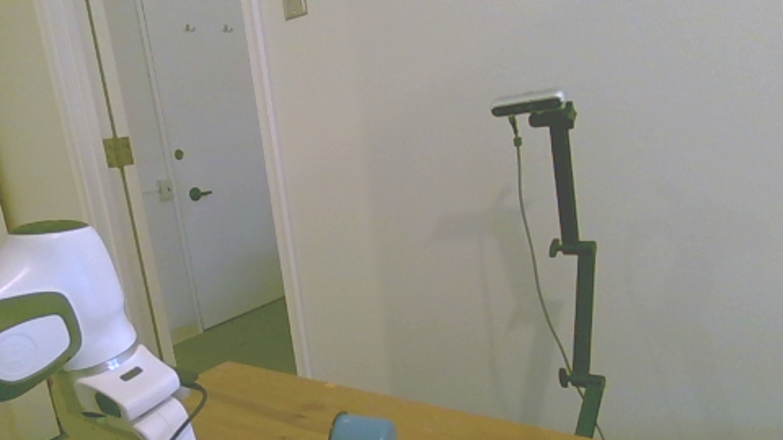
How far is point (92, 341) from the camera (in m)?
0.590
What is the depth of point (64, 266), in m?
0.561
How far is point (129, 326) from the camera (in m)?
0.627
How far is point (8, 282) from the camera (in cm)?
53.4
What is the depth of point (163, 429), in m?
0.595
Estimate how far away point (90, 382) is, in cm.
59.7
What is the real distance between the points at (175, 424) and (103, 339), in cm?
10.4
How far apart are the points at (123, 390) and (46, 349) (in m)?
0.082
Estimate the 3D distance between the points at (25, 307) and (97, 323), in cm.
7.5
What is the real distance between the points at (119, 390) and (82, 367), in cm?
4.2
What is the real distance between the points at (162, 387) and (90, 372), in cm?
6.8
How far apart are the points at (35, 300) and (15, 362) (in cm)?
5.3
